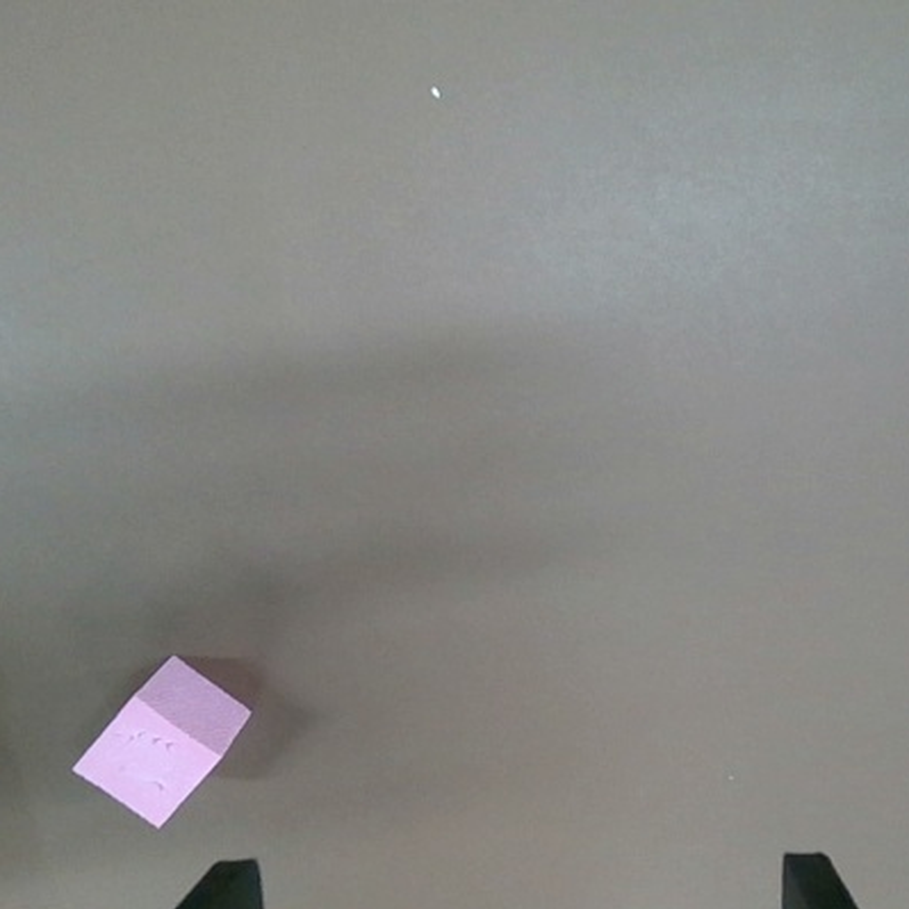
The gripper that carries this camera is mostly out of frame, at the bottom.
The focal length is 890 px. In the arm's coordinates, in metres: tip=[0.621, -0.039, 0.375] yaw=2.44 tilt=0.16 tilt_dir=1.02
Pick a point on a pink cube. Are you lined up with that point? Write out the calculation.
Pink cube: at (178, 723)
Spot straight below the gripper: (541, 481)
Offset right in the picture: about -0.210 m
Offset up in the picture: about -0.125 m
Picture right, in the arm's axes = (cos(yaw), sin(yaw)) = (cos(2.44), sin(2.44)) = (-0.764, 0.645)
Picture up, in the arm's axes = (-sin(yaw), cos(yaw)) = (-0.645, -0.764)
Move = offset right * picture right + offset up * picture up = -0.210 * (-0.764, 0.645) + (-0.125) * (-0.645, -0.764) = (0.241, -0.040) m
Goal = tip + move = (0.621, -0.039) + (0.241, -0.040) = (0.862, -0.079) m
Length of the move = sqrt(0.241^2 + (-0.040)^2) = 0.244 m
Lined up (within 0.02 m)? 0.244 >= 0.02, so no
